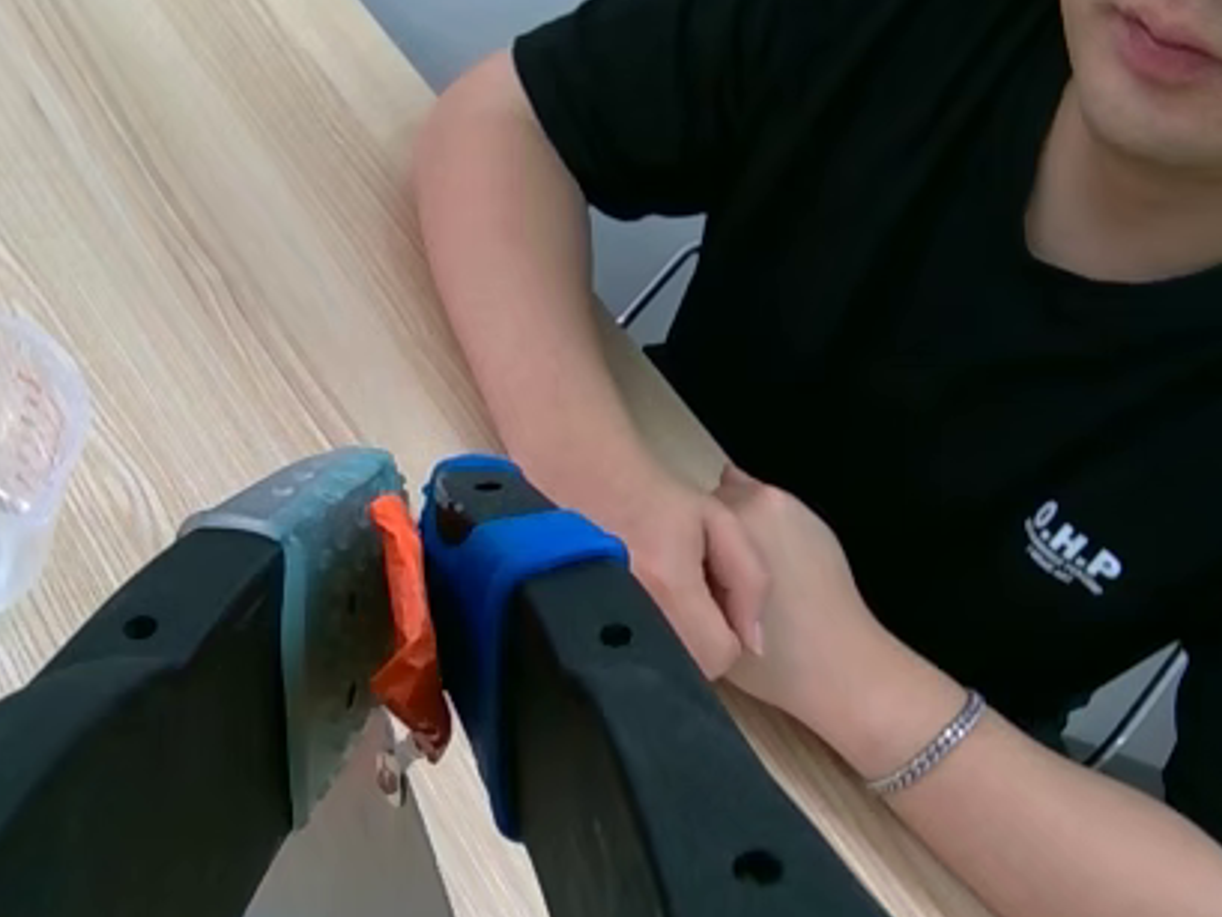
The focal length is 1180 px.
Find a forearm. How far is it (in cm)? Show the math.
Position in the image: (497, 201)
Opposite edges: (446, 303), (590, 255)
Size in the image = sqrt((590 - 446)^2 + (303 - 255)^2) = 152 px
Real size: about 7.8 cm
Distance from the camera = focal length * real size / size in the image = 1180 * 7.8 / 152 = 60.6 cm
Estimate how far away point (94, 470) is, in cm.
48.3
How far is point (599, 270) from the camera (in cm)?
93.3
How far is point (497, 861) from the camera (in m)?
0.446
